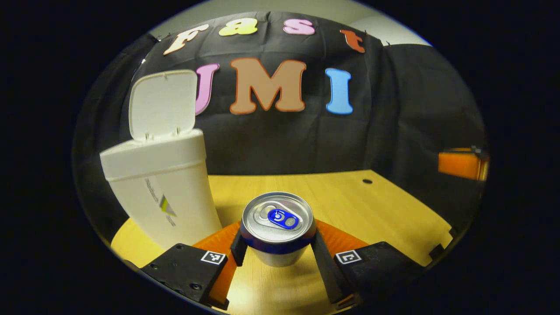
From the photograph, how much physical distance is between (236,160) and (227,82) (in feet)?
1.383

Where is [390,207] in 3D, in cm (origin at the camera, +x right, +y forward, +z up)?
(39.9, 35.0, -19.9)

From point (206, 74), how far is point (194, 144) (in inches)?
22.01

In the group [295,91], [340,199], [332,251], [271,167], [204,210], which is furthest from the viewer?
[271,167]

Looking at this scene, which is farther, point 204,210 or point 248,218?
point 204,210

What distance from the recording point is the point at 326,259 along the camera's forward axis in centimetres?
6.5

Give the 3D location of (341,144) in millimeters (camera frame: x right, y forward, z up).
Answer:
(302, 633, 80)

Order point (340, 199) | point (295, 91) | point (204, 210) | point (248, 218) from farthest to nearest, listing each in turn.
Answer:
point (295, 91) → point (340, 199) → point (204, 210) → point (248, 218)

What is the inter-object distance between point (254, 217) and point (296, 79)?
0.617m

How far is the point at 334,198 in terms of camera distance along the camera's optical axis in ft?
1.499

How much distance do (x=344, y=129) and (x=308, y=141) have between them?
7.58 inches

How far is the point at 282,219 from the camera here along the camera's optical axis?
10.0 centimetres

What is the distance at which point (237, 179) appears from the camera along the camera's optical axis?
0.631 m

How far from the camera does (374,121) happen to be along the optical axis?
21.15 inches

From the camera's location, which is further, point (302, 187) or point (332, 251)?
point (302, 187)

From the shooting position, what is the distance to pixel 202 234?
0.200 metres

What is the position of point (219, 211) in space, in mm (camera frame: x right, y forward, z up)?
(-199, 392, -194)

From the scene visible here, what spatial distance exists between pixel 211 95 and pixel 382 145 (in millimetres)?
854

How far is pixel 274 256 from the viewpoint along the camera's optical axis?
3.57 inches

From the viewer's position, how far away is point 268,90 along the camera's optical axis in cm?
52.4

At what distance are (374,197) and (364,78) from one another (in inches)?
23.97

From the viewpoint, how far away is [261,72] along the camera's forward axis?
48.2cm

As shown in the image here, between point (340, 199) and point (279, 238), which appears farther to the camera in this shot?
point (340, 199)
